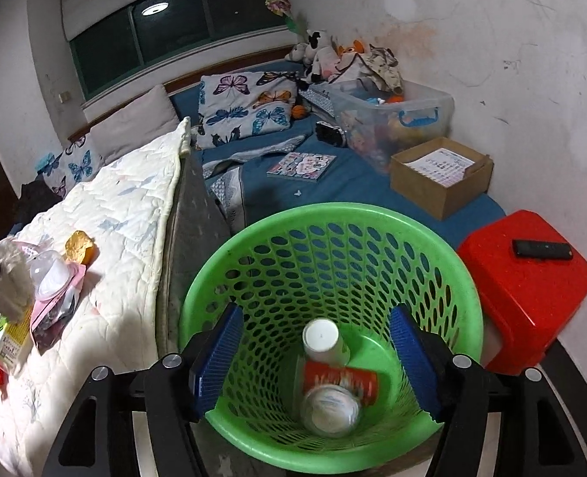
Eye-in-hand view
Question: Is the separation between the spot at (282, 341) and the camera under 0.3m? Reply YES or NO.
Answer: NO

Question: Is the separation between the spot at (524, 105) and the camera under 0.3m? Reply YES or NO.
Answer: NO

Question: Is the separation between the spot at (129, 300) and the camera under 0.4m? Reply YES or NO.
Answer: YES

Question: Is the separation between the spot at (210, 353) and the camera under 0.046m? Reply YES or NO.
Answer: NO

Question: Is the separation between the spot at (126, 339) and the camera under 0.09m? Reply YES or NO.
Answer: NO

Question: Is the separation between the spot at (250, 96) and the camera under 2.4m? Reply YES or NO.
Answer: YES

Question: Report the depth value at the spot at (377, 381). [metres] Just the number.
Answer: 0.330

